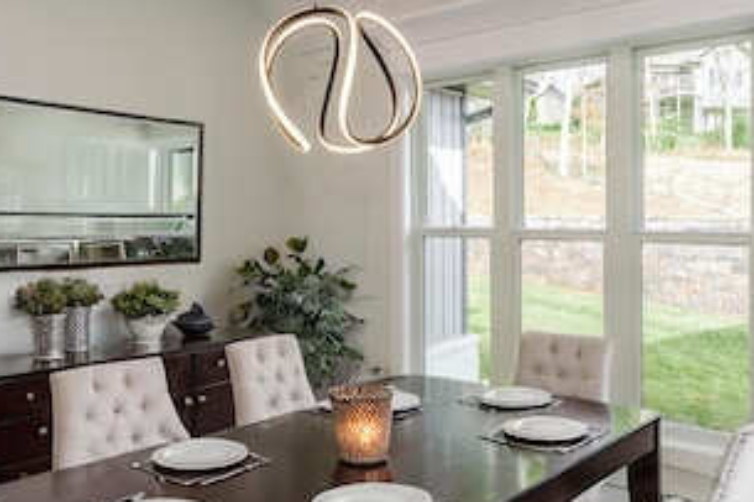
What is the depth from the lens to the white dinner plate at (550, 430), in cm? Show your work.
Edge pixels: (500, 430), (589, 430)
Physical size parallel to the image plane: about 28.0 cm
Apparent size = 589 - 500 = 89 px
Focal length: about 700 px
Depth = focal length * physical size / apparent size = 700 * 28.0 / 89 = 220.2 cm
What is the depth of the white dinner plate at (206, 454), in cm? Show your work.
Edge pixels: (149, 458), (251, 453)
Physical size parallel to the image plane: about 29.2 cm
Apparent size = sqrt((251 - 149)^2 + (458 - 453)^2) = 102 px
Depth = focal length * physical size / apparent size = 700 * 29.2 / 102 = 200.4 cm
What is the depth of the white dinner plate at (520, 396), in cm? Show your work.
Edge pixels: (477, 399), (553, 398)
Physical size parallel to the image plane: about 28.3 cm
Apparent size = sqrt((553 - 477)^2 + (399 - 398)^2) = 76 px
Depth = focal length * physical size / apparent size = 700 * 28.3 / 76 = 260.7 cm
